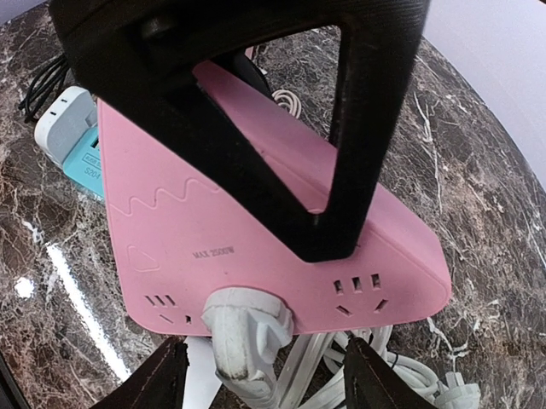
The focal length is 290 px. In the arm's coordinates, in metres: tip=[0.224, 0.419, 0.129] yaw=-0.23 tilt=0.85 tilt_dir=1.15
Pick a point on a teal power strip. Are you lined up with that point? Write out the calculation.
Teal power strip: at (82, 162)
Going straight down, the gripper lands at: (266, 353)
Error right in the picture ≈ -0.123 m
Error up in the picture ≈ 0.115 m
Picture right, in the arm's axes = (cos(yaw), sin(yaw)) = (cos(-0.23), sin(-0.23)) = (0.974, -0.228)
Picture up, in the arm's axes = (-sin(yaw), cos(yaw)) = (0.228, 0.974)
Move = error right × picture right + error up × picture up = -0.123 × (0.974, -0.228) + 0.115 × (0.228, 0.974) = (-0.094, 0.140) m
New position = tip + move = (0.224, 0.419) + (-0.094, 0.140) = (0.130, 0.559) m
Distance to move = √((-0.094)² + 0.140²) = 0.169 m
Lined up (within 0.02 m)? 0.169 ≥ 0.02, so no
